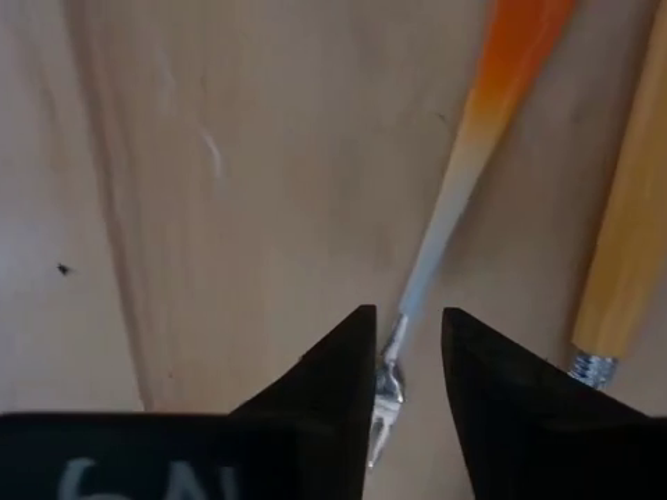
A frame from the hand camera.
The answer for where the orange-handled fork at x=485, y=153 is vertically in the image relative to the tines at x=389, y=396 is up.
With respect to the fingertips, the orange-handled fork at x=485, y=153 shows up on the right side of the frame.
